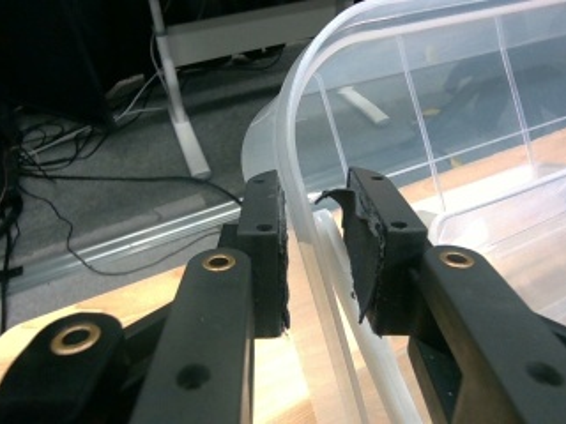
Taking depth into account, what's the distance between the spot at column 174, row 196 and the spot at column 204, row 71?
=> Around 33.6 in.
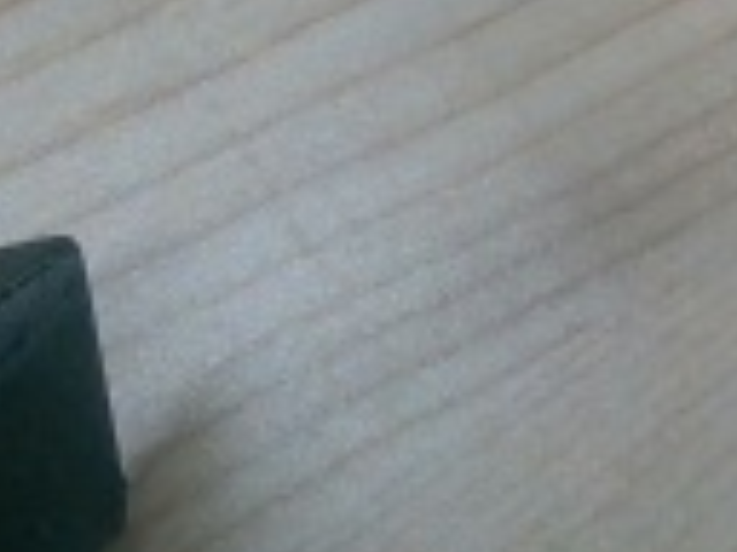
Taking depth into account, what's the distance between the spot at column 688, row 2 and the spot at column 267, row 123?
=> Around 1.5 in.
